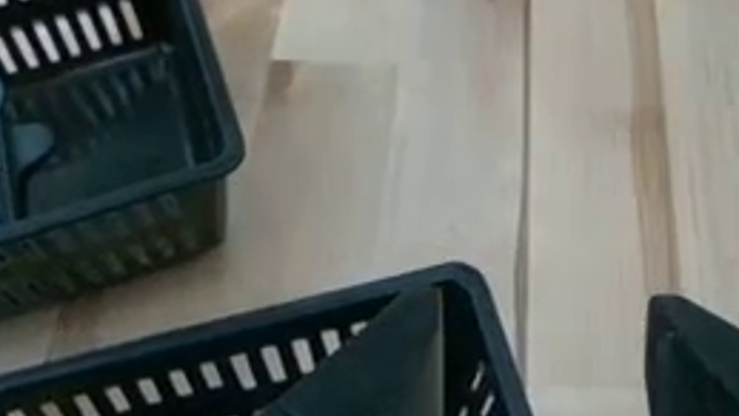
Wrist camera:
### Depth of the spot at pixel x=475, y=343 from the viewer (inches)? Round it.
Its depth is about 8 in.

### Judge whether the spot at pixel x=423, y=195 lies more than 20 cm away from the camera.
Yes

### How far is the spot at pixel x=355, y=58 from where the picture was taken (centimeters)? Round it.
Approximately 31 cm.

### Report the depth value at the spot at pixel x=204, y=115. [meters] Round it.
0.27 m.

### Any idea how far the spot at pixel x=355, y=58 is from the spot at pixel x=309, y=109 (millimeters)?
Estimated: 26 mm.

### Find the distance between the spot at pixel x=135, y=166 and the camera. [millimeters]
297 mm from the camera.

